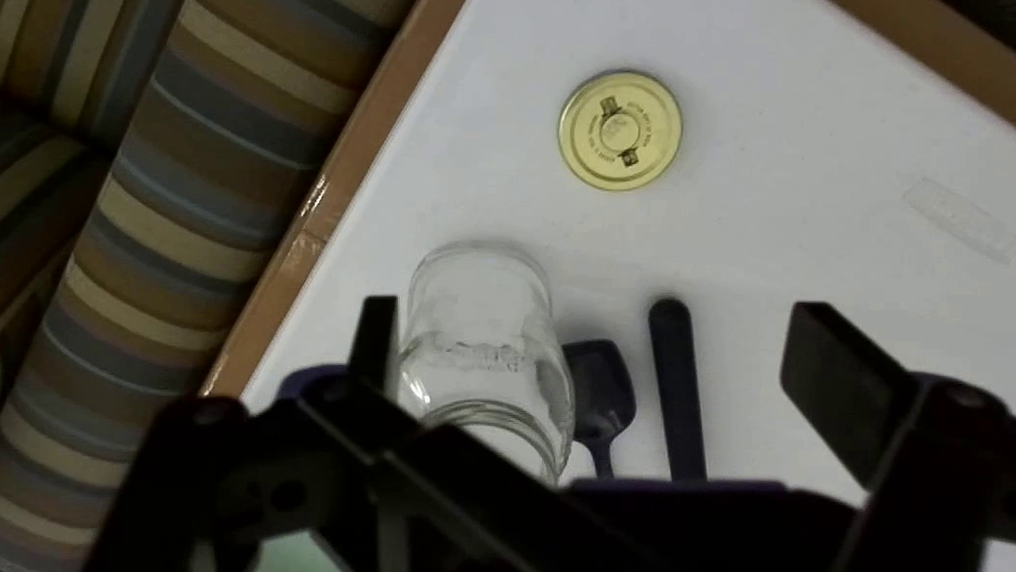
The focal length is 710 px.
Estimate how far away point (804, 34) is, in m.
0.382
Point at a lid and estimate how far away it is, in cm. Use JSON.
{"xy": [622, 114], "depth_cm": 39.3}
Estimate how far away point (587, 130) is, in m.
0.397
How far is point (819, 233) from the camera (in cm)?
41.4
